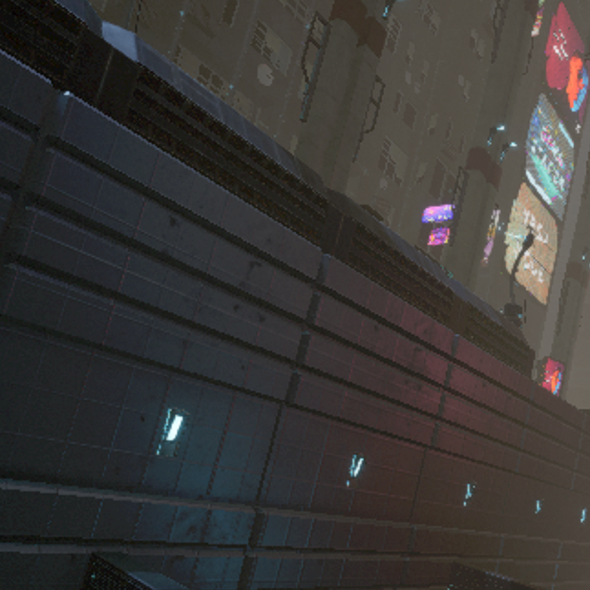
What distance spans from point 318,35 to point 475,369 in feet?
61.4

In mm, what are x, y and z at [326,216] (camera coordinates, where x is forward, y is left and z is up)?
(14604, -833, 1787)

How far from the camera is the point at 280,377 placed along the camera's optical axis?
12.8m

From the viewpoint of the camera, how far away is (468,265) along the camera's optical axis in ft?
86.2

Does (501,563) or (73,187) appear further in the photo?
(501,563)

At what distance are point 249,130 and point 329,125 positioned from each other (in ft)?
23.3

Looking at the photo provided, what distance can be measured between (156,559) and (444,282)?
11.8 meters

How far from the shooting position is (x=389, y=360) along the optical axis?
1536 centimetres

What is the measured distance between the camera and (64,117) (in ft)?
33.2

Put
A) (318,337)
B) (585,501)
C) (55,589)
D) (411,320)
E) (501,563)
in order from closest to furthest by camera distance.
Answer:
(55,589)
(318,337)
(411,320)
(501,563)
(585,501)

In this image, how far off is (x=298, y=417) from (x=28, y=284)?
626 centimetres

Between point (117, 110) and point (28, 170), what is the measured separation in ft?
6.51

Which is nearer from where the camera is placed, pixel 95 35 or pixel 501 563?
pixel 95 35

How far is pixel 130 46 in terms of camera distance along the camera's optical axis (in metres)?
11.9

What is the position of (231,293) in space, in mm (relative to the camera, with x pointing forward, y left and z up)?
(12288, 1215, -55)

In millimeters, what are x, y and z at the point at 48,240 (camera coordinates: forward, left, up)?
(9849, 3659, 721)

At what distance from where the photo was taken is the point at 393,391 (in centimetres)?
1543

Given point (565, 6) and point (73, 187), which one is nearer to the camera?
point (73, 187)

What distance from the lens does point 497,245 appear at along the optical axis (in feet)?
129

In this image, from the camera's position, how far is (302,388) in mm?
13229

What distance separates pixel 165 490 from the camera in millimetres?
11394

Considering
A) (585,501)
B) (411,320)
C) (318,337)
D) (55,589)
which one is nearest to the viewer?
(55,589)

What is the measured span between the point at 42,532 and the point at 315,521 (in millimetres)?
6113
